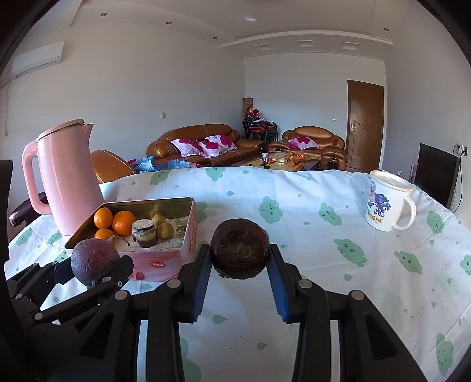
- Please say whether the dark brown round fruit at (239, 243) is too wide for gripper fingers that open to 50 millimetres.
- No.
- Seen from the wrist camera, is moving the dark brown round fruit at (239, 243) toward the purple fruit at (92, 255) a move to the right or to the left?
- Left.
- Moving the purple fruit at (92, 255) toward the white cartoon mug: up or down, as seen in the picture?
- Up.
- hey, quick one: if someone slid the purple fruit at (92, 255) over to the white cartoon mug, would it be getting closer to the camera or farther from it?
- Farther.
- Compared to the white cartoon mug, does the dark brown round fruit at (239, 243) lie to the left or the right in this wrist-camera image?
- Left.
